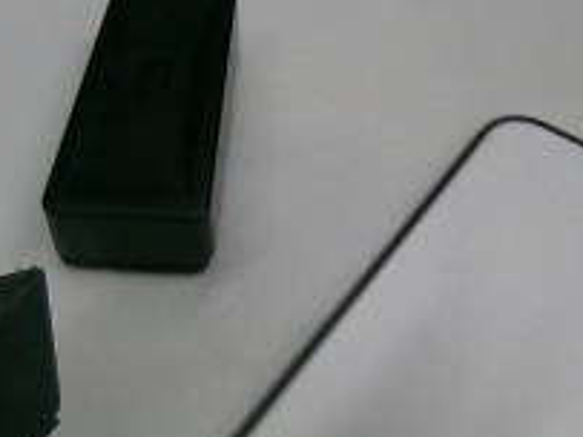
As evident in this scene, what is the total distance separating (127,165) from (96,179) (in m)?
0.010

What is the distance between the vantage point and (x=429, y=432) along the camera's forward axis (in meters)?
0.169

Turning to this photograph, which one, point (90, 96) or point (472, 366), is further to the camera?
point (90, 96)

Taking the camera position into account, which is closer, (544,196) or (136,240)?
(136,240)

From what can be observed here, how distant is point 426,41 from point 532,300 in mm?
140

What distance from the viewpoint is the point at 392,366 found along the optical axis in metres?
0.181

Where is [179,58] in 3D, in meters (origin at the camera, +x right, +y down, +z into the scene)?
(-0.039, -0.056, 0.222)

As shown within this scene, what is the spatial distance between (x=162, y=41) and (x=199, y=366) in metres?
0.118

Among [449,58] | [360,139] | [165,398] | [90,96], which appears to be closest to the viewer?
[165,398]

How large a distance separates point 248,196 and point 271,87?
0.060 metres

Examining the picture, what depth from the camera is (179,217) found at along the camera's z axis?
183 millimetres

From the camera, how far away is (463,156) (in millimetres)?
237

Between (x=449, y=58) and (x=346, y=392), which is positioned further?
(x=449, y=58)

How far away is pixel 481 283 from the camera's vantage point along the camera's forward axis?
202mm

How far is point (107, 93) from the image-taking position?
0.210 meters

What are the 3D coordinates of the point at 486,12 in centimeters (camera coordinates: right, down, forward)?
(9.5, -9.9, 30.5)

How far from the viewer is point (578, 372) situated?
183mm

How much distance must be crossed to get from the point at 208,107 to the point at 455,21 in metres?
0.150

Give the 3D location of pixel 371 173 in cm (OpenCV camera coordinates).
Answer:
(3.0, -1.6, 23.4)

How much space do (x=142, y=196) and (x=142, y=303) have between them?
3.4cm

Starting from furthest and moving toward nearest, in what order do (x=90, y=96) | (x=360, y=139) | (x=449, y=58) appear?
(x=449, y=58)
(x=360, y=139)
(x=90, y=96)

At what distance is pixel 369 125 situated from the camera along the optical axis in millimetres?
251

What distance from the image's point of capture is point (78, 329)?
0.188m
